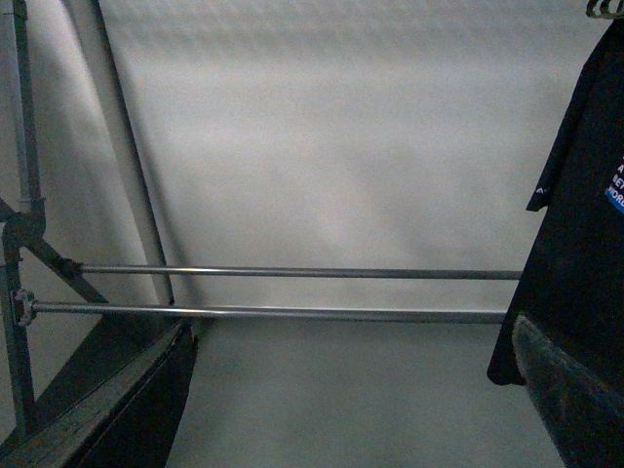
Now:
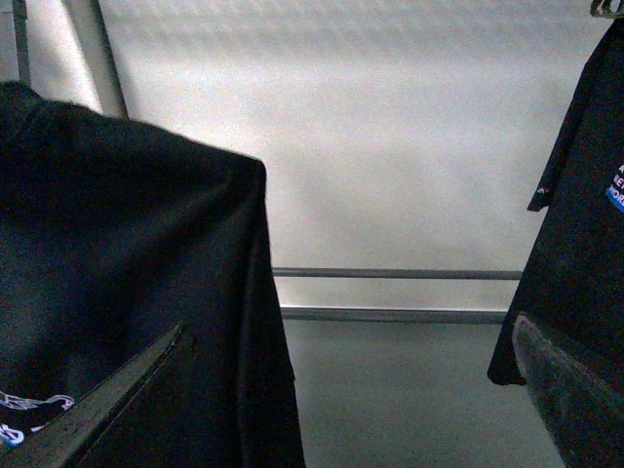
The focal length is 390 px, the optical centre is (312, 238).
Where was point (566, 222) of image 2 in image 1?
[566, 222]
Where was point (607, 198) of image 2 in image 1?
[606, 198]
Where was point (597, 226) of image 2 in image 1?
[596, 226]
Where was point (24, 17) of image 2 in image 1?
[25, 17]
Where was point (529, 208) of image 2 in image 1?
[528, 208]
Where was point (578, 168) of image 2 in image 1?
[577, 168]
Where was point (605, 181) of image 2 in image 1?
[605, 181]
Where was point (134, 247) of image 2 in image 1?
moved
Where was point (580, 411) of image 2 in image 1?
on the gripper
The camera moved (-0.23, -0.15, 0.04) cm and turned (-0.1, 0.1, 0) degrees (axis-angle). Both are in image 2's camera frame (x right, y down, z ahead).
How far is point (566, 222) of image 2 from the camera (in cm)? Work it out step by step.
Same point in image 1: (566, 222)
Lens distortion: small
Without the rotation = (566, 222) rotated by (0.1, -0.1, 0) degrees = (565, 221)
Parallax in x = 565 − 566 = -1 px, too small to triangulate
Estimated depth ≈ 68.1 cm
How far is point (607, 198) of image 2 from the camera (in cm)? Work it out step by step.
Same point in image 1: (606, 198)
Lens distortion: small
Without the rotation = (606, 198) rotated by (0.1, -0.1, 0) degrees = (605, 197)
Parallax in x = 605 − 607 = -2 px, too small to triangulate
Estimated depth ≈ 61.1 cm
